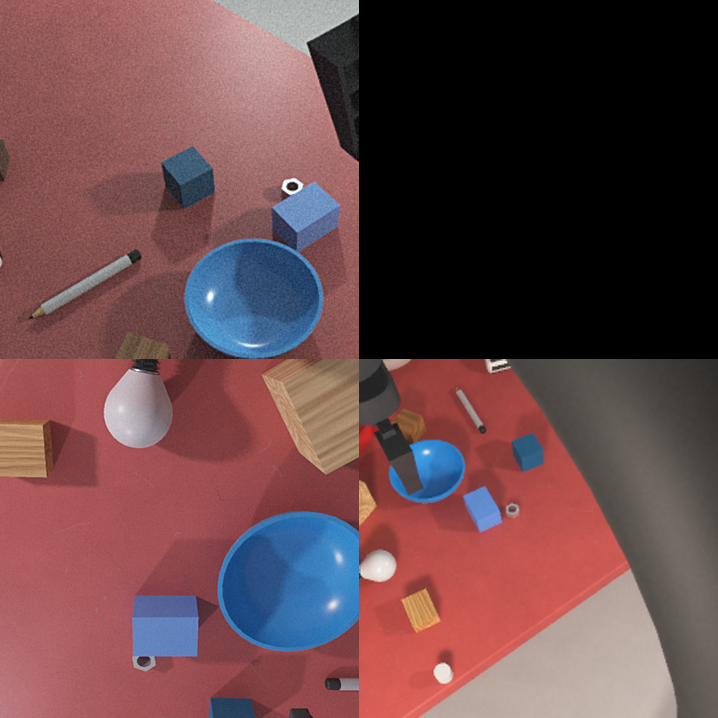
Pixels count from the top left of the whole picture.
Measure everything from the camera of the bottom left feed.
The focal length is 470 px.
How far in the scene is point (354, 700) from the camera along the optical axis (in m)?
0.371

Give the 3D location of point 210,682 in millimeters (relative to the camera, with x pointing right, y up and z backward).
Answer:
(24, -110, -360)

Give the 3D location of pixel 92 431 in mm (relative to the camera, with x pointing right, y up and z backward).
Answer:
(-53, 65, -283)

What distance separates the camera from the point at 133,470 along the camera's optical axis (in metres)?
0.293

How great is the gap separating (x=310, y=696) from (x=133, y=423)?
255 millimetres

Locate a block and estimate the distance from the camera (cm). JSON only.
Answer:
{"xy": [165, 626], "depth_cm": 30.6}

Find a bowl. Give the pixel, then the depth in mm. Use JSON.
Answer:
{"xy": [296, 580], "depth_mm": 323}

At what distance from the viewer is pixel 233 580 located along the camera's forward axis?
1.028 ft

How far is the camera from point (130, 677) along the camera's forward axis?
356 millimetres

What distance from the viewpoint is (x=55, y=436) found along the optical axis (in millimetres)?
283

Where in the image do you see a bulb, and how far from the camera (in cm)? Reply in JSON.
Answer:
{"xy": [139, 406], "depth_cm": 24.2}

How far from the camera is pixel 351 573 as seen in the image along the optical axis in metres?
0.310

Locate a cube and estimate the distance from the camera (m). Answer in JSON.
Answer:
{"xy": [343, 406], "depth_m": 0.230}

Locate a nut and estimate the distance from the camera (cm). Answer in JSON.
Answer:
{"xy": [144, 662], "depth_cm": 34.7}

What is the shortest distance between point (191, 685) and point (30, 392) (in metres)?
0.239

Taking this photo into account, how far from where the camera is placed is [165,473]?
0.966ft

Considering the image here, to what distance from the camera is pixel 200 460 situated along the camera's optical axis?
0.957ft

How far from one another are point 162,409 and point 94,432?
0.055 m
